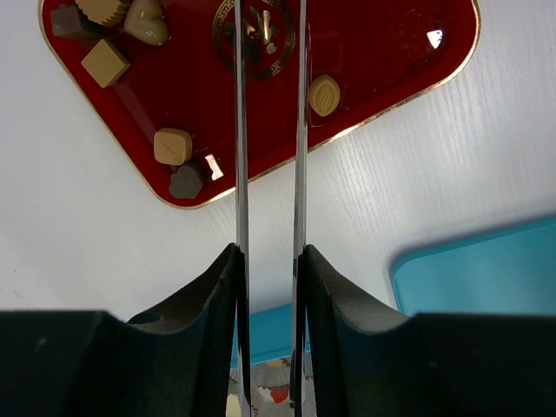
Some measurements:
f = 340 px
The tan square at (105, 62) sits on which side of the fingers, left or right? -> Left.
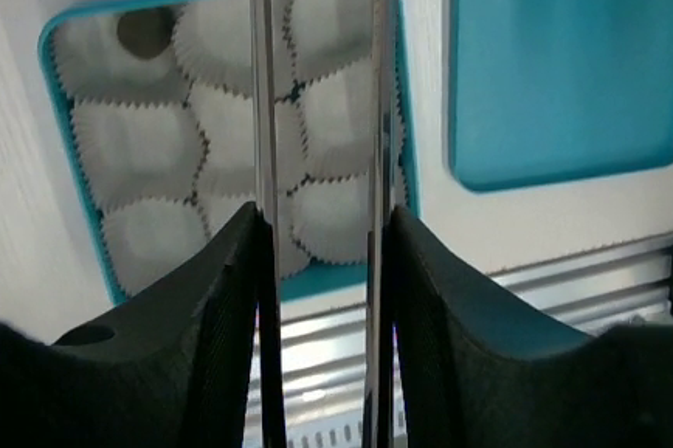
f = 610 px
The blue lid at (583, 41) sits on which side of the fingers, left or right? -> Right.
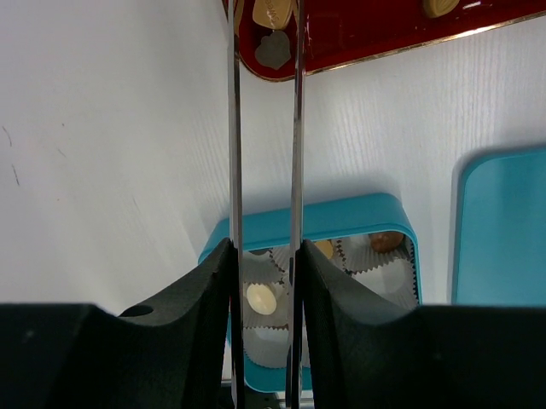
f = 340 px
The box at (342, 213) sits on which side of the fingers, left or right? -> Right.
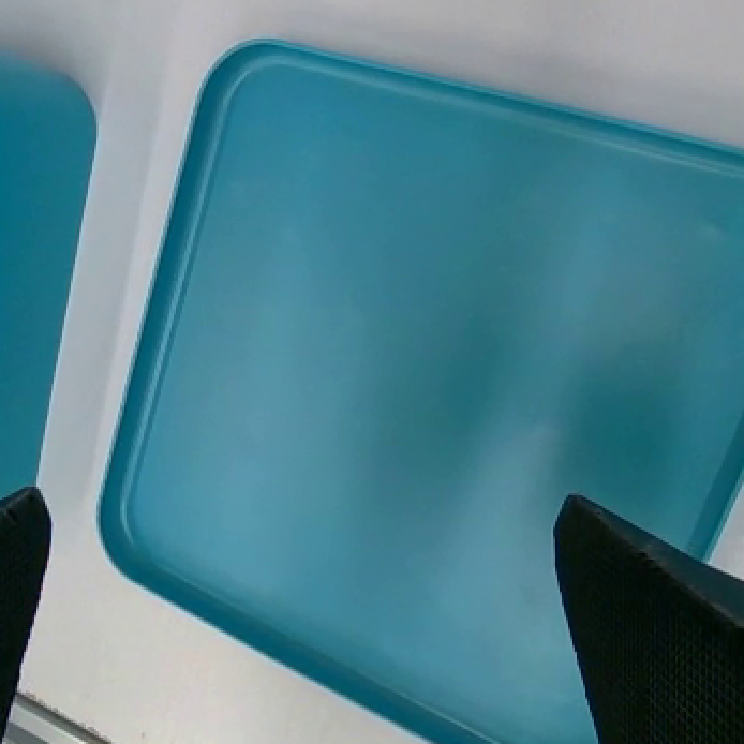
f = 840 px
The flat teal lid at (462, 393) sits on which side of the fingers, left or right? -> Right.
